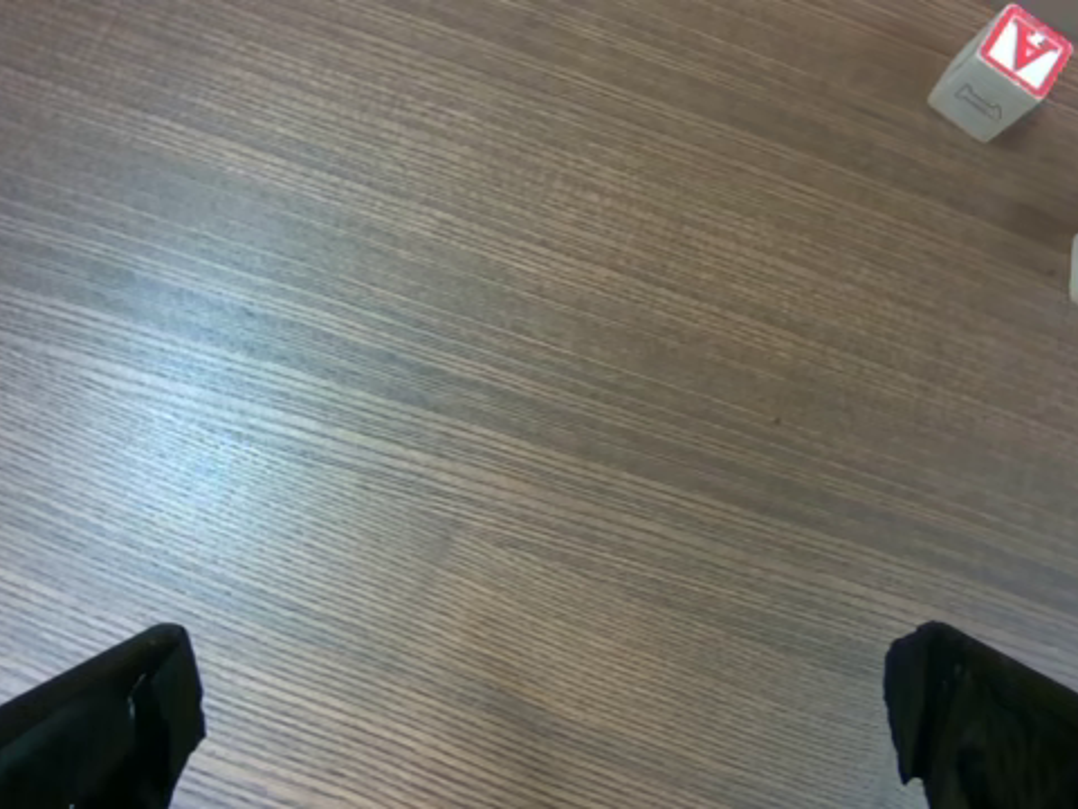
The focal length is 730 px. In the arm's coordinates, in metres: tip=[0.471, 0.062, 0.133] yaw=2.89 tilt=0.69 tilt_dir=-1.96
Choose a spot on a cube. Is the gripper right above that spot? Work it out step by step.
Cube: pixel (996, 82)
Going straight down, the gripper lands at: (503, 609)
Error right in the picture ≈ 0.175 m
Error up in the picture ≈ 0.191 m
Picture right, in the arm's axes = (cos(yaw), sin(yaw)) = (cos(2.89), sin(2.89)) = (-0.969, 0.249)
Picture up, in the arm's axes = (-sin(yaw), cos(yaw)) = (-0.249, -0.969)
Move = error right * picture right + error up * picture up = 0.175 * (-0.969, 0.249) + 0.191 * (-0.249, -0.969) = (-0.217, -0.142) m
New position = tip + move = (0.471, 0.062) + (-0.217, -0.142) = (0.254, -0.080) m
Length of the move = sqrt((-0.217)^2 + (-0.142)^2) = 0.259 m
Lined up (within 0.02 m)? 0.259 >= 0.02, so no
